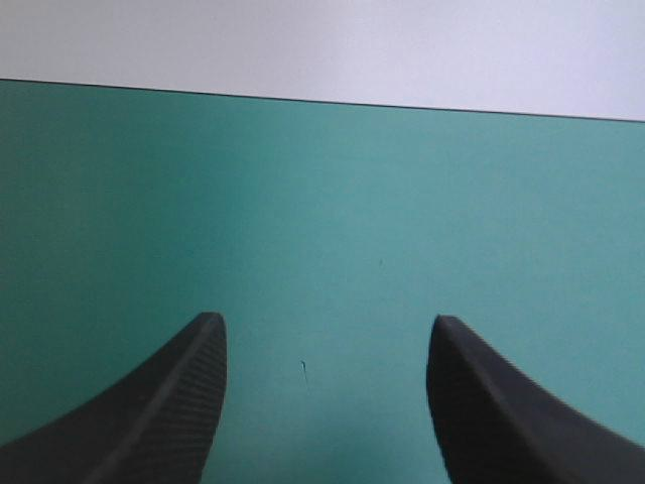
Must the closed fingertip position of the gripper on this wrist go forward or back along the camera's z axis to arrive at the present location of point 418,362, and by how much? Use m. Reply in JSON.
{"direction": "forward", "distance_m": 0.205}

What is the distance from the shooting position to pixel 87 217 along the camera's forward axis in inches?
15.38

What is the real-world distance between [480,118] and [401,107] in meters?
0.06

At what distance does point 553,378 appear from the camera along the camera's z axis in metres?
0.32

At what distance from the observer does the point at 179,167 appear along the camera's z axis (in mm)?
405

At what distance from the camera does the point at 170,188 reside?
1.303 feet

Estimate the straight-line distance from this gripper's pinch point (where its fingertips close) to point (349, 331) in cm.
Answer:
22.2

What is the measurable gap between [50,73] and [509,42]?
0.41m

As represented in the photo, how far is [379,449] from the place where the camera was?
1.006 ft

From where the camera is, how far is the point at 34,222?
1.285 ft

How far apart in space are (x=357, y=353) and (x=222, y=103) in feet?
0.79

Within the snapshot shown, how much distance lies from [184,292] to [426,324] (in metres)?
0.17

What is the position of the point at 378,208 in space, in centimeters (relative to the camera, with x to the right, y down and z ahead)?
(4.3, -0.8, 37.9)

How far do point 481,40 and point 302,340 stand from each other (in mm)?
303

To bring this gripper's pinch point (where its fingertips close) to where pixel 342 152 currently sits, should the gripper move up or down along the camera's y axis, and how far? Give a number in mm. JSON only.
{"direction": "up", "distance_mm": 85}

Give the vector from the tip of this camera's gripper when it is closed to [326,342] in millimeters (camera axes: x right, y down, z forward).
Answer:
(2, 52, 215)

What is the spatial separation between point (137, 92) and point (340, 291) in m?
0.26

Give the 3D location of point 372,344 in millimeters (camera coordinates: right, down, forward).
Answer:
(34, 84, 334)

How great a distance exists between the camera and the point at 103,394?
83mm

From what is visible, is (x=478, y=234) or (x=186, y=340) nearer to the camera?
(x=186, y=340)

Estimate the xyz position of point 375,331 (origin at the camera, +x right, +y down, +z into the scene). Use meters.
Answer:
(0.037, 0.076, 0.338)

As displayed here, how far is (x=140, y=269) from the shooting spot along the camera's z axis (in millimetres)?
369

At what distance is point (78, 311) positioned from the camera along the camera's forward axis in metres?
0.36

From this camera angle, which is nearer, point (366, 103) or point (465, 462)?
point (465, 462)
